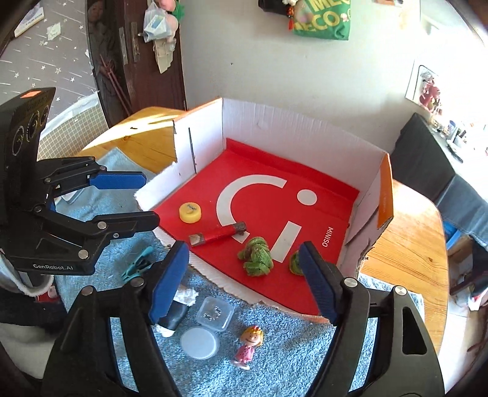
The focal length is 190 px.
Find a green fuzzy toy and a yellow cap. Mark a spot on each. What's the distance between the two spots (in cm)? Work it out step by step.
Green fuzzy toy: at (256, 251), depth: about 18.7 cm
Yellow cap: at (190, 211), depth: about 24.1 cm
Gap across the image: about 9.0 cm
Depth gap = 24.1 - 18.7 = 5.4 cm
Distance = sqrt(gap across the image^2 + depth gap^2) = sqrt(9.0^2 + 5.4^2) = 10.5 cm
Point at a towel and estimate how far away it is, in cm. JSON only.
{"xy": [283, 350], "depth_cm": 14.2}
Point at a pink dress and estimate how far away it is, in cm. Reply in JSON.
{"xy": [244, 355], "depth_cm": 13.3}
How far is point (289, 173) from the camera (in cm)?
31.0
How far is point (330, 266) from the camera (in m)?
0.083
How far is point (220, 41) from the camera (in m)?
1.039
